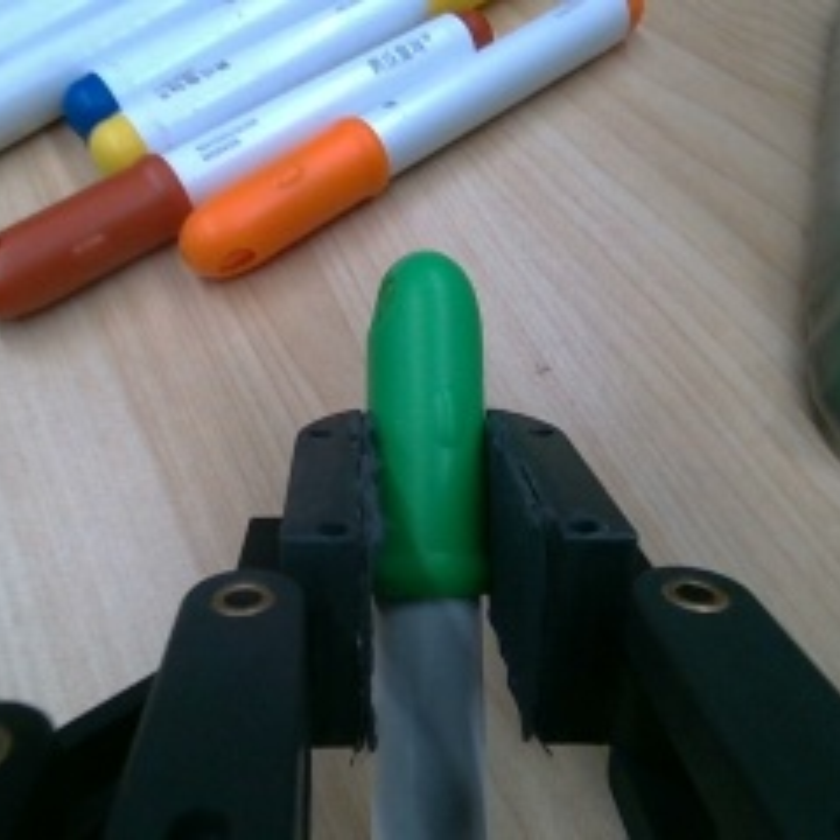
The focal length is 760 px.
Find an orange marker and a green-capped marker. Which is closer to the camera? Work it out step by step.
Orange marker: at (257, 218), depth ≈ 15.1 cm
Green-capped marker: at (428, 407), depth ≈ 9.7 cm
Compare the depths: 9.7 < 15.1
Closer to the camera: green-capped marker
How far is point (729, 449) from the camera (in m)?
0.147
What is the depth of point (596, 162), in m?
0.180
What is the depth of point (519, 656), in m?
0.080
